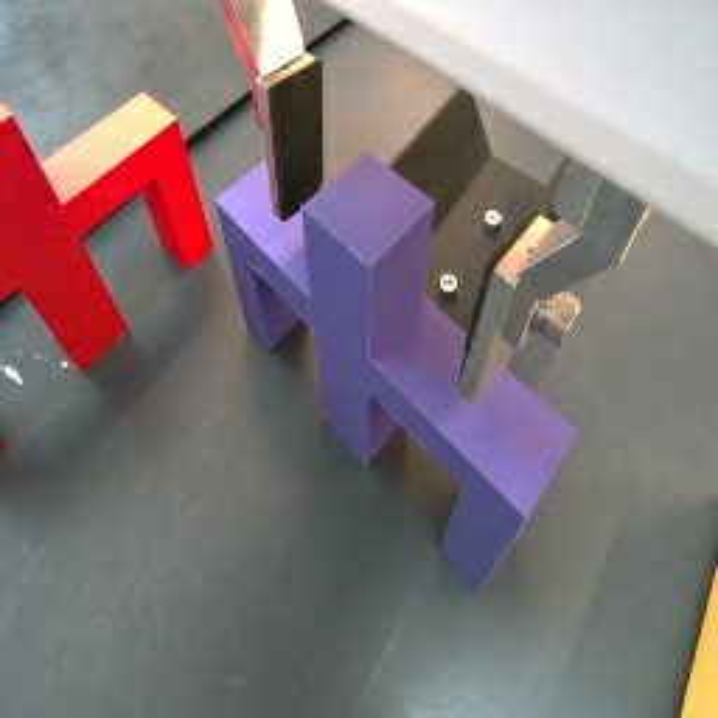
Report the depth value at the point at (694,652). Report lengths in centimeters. 17.0 centimeters
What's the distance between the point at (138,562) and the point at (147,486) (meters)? 0.027 meters
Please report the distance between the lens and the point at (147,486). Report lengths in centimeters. 20.6 centimeters
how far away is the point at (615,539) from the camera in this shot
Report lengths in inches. 7.5 inches
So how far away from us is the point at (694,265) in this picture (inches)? 10.3 inches
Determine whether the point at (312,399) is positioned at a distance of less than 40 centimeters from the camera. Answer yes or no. yes
